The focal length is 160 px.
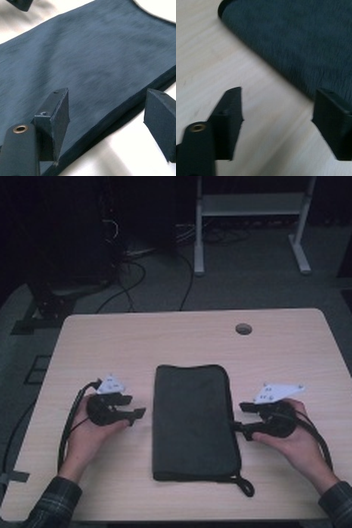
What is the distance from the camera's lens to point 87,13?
25.8cm

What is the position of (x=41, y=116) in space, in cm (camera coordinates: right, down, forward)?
(-2.0, 1.2, 7.0)

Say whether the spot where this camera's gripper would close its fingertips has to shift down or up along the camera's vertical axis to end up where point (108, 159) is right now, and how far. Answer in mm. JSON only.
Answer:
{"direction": "down", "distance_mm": 54}

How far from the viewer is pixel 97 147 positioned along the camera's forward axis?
141 millimetres

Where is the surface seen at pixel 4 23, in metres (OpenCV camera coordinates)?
(-0.138, -0.107, 0.266)

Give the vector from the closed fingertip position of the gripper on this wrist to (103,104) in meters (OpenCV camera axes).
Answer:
(0.004, 0.010, 0.047)

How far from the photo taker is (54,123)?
7.2cm

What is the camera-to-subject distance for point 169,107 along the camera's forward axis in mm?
75

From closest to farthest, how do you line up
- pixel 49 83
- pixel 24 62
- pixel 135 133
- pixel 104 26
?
pixel 135 133 → pixel 49 83 → pixel 24 62 → pixel 104 26

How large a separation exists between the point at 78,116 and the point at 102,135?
0.028m

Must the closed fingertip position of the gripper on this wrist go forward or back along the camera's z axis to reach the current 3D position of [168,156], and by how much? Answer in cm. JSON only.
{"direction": "back", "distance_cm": 3.8}

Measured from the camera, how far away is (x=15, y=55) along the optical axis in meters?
0.206

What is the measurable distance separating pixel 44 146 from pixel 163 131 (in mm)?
58

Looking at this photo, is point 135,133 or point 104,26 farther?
point 104,26

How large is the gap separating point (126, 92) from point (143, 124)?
0.035 meters

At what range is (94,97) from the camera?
0.539 feet

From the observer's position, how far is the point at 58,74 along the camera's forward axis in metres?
0.183

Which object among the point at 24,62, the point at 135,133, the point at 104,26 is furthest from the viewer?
the point at 104,26

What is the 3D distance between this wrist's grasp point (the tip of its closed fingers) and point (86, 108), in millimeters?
50

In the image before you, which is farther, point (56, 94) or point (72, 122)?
point (72, 122)

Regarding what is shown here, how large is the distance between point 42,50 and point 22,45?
0.032 metres

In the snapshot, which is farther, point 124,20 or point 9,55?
point 124,20

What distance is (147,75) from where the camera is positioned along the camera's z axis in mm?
176

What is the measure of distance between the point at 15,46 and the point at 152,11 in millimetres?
218

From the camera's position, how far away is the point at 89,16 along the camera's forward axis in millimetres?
254

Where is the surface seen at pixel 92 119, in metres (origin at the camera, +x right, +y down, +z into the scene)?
(0.005, 0.029, 0.151)
